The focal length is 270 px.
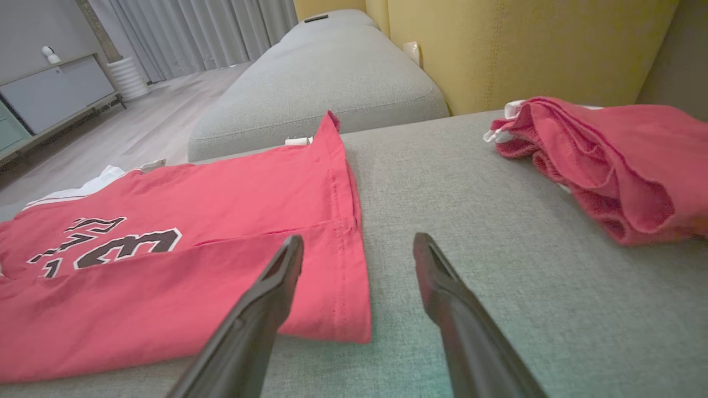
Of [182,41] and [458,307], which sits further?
[182,41]

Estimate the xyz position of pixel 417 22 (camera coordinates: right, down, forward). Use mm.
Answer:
(180, -559, 756)

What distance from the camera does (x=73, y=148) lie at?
185.2cm

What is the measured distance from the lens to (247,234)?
19.7 centimetres

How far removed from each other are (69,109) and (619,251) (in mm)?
3039

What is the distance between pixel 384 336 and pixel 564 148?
0.158 m

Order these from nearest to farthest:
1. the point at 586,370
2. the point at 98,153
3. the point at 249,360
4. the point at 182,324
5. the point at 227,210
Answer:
the point at 249,360 < the point at 586,370 < the point at 182,324 < the point at 227,210 < the point at 98,153

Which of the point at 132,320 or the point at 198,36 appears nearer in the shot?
the point at 132,320

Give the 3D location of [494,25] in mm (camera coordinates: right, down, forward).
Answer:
(211, -293, 397)

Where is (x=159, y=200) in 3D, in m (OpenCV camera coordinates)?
(-0.189, -0.020, 0.261)

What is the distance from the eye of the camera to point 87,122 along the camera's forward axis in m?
2.385

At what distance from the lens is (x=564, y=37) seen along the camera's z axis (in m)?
0.382

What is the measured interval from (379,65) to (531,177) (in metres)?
0.559

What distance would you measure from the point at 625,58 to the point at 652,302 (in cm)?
49.1

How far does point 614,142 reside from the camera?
5.52 inches

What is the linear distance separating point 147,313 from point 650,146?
30.5 cm

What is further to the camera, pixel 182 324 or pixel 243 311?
pixel 182 324

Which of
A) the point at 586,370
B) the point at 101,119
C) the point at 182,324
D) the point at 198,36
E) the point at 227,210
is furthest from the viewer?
the point at 198,36

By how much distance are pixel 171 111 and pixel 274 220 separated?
8.113 feet

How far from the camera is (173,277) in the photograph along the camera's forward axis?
0.167m

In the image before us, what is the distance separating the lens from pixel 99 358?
0.451ft

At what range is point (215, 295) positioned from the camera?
15.6 centimetres

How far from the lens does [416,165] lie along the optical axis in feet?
0.805
